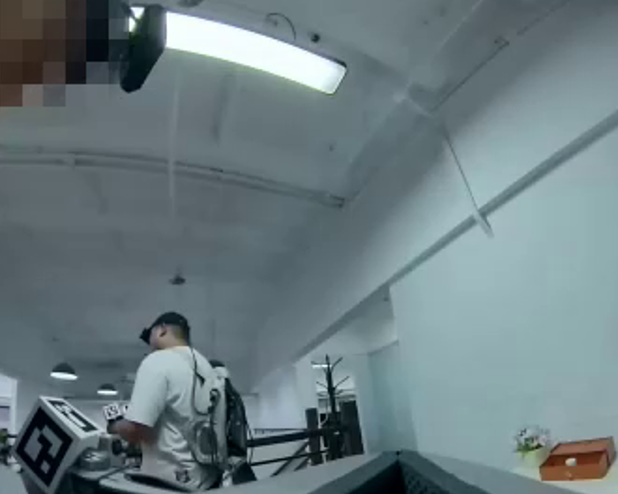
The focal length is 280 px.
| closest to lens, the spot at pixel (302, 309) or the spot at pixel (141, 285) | spot at pixel (302, 309) |
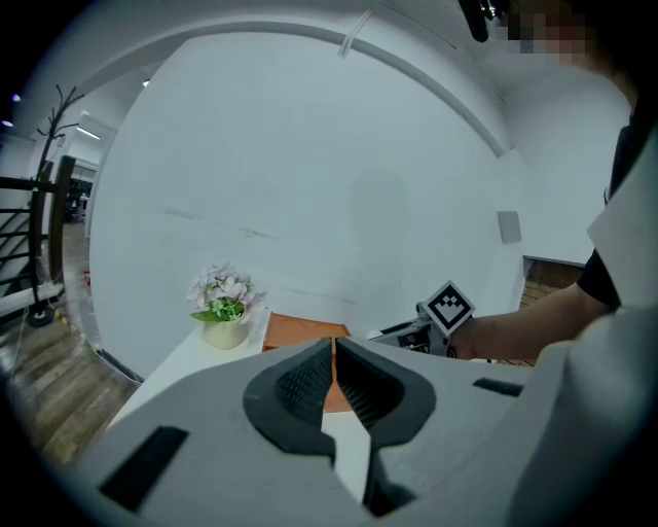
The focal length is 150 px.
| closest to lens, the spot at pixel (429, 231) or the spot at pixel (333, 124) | spot at pixel (333, 124) |
